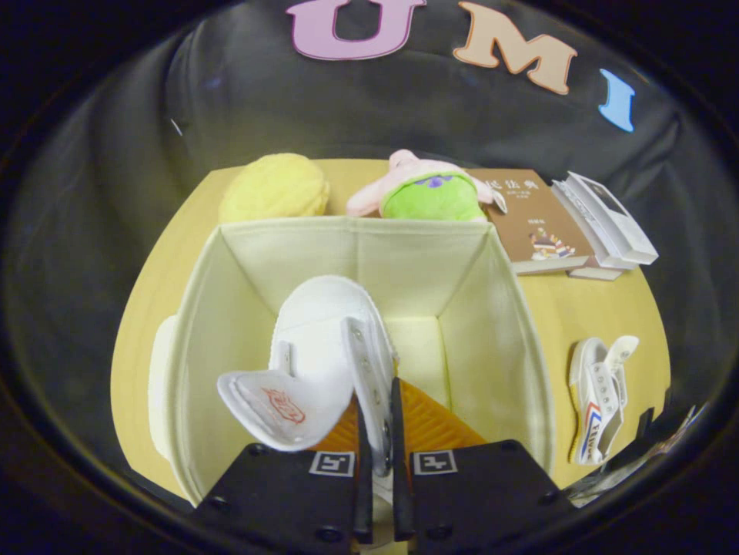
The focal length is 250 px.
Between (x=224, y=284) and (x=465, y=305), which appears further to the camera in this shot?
(x=465, y=305)

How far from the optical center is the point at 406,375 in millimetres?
258

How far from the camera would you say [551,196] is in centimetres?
39.2

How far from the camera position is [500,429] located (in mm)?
127

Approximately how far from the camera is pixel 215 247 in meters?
0.162

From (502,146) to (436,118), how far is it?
8.29 inches

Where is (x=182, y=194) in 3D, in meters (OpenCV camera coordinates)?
(-0.662, -0.342, 0.661)

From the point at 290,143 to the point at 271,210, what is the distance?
0.440 metres

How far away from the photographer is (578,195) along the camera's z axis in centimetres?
40.2

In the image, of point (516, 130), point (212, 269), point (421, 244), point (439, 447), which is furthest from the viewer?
point (516, 130)

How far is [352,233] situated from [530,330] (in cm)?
14.0

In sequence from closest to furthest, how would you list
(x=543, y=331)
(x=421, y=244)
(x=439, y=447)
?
1. (x=439, y=447)
2. (x=421, y=244)
3. (x=543, y=331)

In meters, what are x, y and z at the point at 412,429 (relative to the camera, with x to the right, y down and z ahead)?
(0.017, 0.071, 0.084)

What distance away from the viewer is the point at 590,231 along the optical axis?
0.353 metres

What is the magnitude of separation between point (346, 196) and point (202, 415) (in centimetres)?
44.5

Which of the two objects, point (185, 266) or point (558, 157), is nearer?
point (185, 266)

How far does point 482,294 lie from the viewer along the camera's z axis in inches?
7.46

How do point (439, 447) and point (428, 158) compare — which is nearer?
point (439, 447)

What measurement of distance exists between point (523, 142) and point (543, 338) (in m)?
0.609

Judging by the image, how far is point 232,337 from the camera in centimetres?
17.4

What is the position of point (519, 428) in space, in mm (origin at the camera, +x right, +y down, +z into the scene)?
(90, 104, 106)

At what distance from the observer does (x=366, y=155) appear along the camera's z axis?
0.622 metres

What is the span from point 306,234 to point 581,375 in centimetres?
39.3
